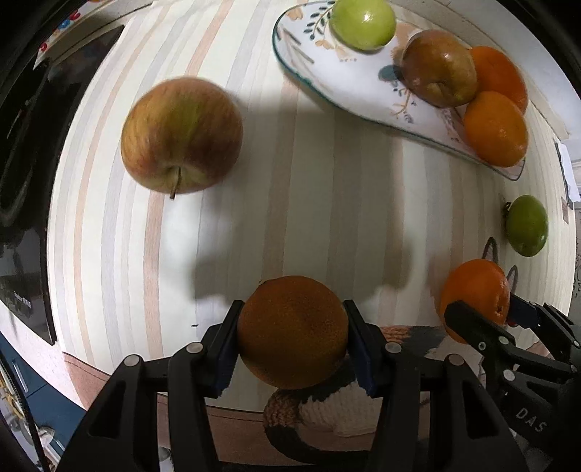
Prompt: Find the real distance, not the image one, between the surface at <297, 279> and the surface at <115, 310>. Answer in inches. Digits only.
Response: 5.4

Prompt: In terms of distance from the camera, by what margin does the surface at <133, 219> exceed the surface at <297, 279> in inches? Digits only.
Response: 1.0

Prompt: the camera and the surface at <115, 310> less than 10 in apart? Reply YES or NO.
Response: YES

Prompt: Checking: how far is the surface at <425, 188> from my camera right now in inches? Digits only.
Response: 5.3

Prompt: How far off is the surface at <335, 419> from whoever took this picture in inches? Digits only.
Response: 5.2

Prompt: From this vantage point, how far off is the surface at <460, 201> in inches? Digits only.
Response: 5.4

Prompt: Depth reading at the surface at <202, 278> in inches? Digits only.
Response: 4.9

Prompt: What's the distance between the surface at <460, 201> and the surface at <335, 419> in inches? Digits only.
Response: 7.8

